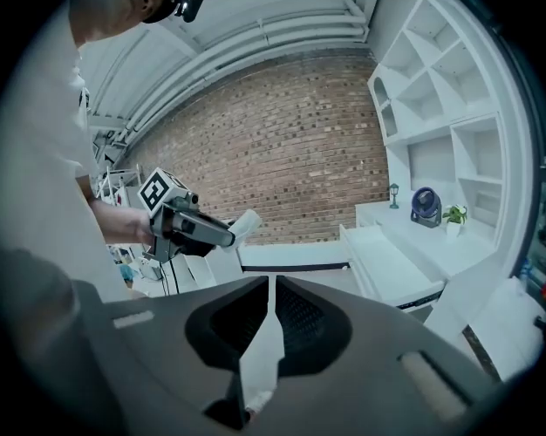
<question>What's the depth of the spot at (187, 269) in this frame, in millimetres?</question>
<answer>Its depth is about 1605mm.</answer>
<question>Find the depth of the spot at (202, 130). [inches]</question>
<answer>I'd say 52.4in.</answer>
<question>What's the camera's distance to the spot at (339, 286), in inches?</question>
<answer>About 45.4in from the camera.</answer>
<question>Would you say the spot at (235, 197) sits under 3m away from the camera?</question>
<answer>Yep</answer>
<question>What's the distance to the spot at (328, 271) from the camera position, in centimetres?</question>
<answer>Roughly 138.8cm from the viewpoint.</answer>
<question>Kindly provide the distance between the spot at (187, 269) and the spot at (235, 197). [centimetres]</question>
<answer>roughly 123.2cm</answer>
